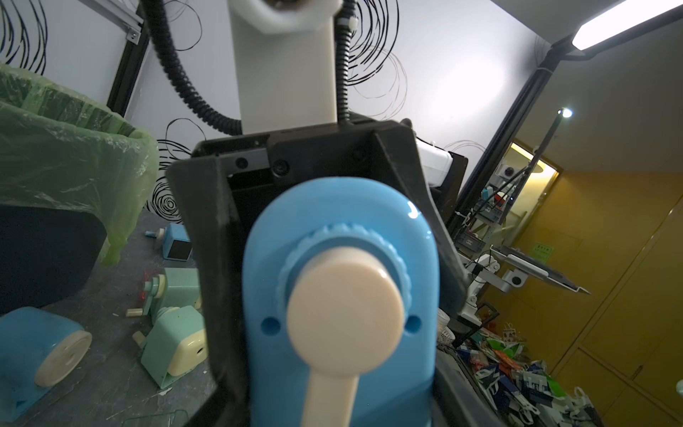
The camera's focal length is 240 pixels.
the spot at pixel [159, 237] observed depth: 22 inches
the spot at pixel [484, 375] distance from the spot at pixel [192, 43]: 35 inches
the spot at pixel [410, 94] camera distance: 27 inches
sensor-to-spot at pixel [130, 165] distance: 12 inches
